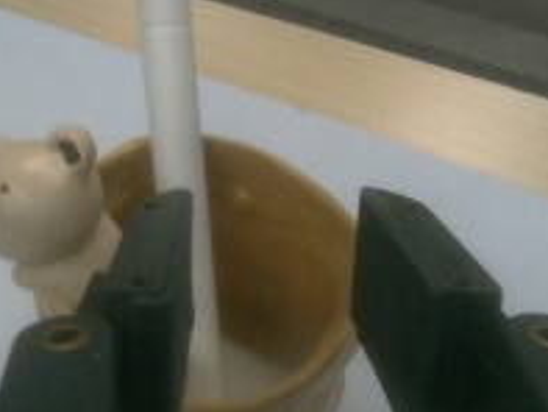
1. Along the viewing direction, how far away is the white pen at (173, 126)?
Around 0.13 m
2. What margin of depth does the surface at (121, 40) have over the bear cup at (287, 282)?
Around 0.19 m
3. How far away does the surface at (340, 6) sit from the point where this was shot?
Around 1.66 m
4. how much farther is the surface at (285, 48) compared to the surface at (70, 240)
Around 0.24 m
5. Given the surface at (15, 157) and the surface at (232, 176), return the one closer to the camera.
The surface at (15, 157)
